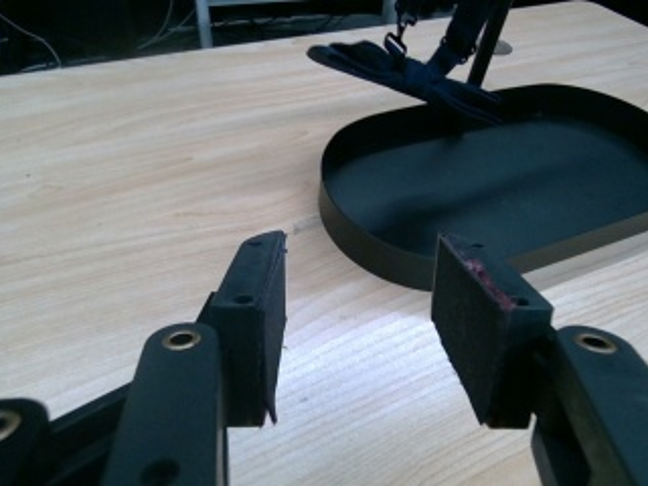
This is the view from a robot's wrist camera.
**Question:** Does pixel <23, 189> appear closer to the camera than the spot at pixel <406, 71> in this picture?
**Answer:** no

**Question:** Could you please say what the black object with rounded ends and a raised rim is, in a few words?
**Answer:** A shallow black tray

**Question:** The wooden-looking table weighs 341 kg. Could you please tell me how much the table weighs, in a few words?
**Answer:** 341 kg

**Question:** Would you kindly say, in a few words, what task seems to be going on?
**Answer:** Moving a strappy item at the tray

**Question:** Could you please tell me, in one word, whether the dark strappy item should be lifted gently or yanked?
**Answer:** Gently

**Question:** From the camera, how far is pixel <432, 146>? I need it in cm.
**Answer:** 36

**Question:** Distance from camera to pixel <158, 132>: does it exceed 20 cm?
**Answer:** yes

